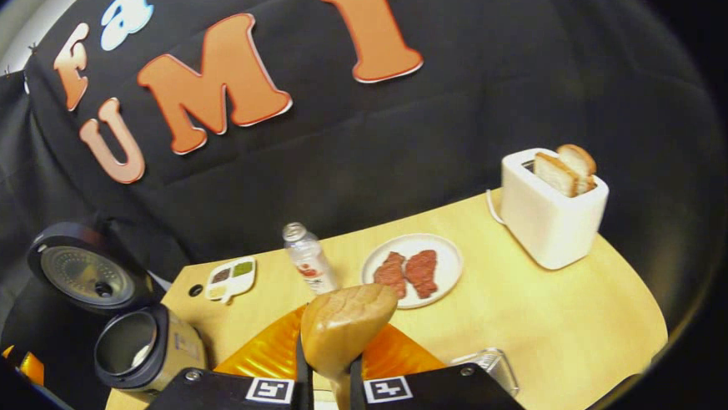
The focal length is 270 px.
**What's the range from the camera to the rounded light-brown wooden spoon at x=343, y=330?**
0.09 m

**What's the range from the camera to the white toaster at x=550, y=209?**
0.33 m

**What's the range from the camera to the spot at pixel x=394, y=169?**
0.64 m

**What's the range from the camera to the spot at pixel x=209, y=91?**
0.48 m

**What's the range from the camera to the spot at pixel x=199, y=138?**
0.54 m

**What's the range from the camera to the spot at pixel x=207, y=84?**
0.47 m

